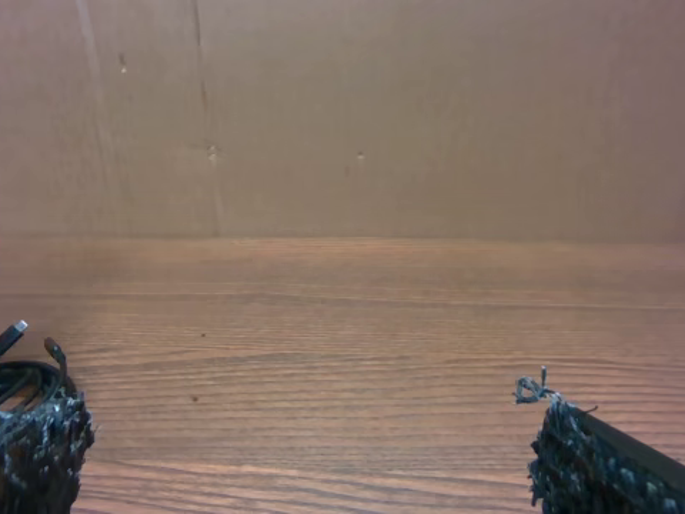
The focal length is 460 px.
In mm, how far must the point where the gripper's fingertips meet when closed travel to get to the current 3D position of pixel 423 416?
271

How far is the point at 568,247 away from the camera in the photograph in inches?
24.28

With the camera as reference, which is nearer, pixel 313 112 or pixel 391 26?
pixel 391 26

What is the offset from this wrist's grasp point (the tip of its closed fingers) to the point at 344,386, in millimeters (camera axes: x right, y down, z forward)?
(7, 69, 276)

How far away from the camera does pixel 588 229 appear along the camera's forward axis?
0.632 meters

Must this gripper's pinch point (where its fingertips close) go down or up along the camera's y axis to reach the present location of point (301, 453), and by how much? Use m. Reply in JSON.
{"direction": "down", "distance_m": 0.098}

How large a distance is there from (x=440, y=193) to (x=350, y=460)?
39.5cm

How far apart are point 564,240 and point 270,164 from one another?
1.327 ft

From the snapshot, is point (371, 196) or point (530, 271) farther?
point (371, 196)

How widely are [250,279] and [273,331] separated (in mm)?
112

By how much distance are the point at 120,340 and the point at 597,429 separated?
16.73 inches

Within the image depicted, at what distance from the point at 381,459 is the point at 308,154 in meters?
0.393

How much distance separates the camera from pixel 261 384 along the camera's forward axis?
371mm

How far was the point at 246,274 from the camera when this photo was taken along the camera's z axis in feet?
1.762

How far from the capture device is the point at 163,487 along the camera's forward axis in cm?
28.4

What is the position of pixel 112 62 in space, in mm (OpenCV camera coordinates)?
(-280, -237, 543)

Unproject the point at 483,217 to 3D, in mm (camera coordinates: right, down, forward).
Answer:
(186, -52, 627)

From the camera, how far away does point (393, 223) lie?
2.074 ft

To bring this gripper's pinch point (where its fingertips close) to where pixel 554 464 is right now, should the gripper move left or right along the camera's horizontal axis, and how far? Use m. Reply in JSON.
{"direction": "right", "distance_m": 0.047}

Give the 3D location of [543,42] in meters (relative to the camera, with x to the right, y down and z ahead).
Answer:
(0.226, -0.243, 0.532)

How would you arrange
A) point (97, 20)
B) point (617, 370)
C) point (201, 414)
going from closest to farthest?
point (201, 414) → point (617, 370) → point (97, 20)

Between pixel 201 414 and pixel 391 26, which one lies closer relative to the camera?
pixel 201 414

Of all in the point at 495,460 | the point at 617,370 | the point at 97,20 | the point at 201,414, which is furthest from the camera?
the point at 97,20

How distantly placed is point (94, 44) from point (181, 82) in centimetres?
11.0

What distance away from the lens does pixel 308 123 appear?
0.574 meters

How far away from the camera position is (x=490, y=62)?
0.543 metres

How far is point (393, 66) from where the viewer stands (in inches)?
21.45
